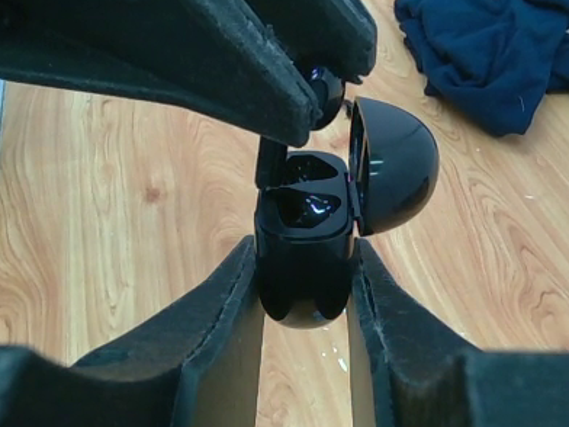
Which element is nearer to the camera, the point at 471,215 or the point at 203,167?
the point at 471,215

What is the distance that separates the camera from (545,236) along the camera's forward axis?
1.386 ft

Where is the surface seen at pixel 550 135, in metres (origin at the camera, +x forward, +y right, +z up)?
(0.502, 0.248, 0.072)

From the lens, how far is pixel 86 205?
1.438 ft

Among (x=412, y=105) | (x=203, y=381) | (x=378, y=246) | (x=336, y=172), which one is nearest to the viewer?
(x=203, y=381)

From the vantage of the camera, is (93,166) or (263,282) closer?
(263,282)

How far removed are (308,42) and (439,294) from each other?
0.309 m

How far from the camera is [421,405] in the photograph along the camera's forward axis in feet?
0.147

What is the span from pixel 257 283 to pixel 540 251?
352 mm

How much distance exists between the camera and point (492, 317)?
0.375 metres

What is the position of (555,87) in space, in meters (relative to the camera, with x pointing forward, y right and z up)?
(0.537, 0.271, 0.125)

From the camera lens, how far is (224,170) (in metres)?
0.466

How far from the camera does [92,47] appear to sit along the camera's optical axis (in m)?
0.118

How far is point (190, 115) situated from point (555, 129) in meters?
0.339

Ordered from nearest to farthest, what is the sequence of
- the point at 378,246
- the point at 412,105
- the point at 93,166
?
the point at 378,246
the point at 93,166
the point at 412,105

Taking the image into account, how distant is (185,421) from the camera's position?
67mm

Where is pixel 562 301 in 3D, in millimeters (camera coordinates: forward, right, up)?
(383, 194, -62)

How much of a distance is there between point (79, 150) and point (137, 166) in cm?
5.4

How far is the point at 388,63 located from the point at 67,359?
1.331ft

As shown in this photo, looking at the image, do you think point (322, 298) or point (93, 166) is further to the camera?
point (93, 166)

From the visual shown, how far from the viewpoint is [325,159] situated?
0.132 metres

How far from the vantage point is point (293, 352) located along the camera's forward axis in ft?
1.176

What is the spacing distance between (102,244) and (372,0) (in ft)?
1.452
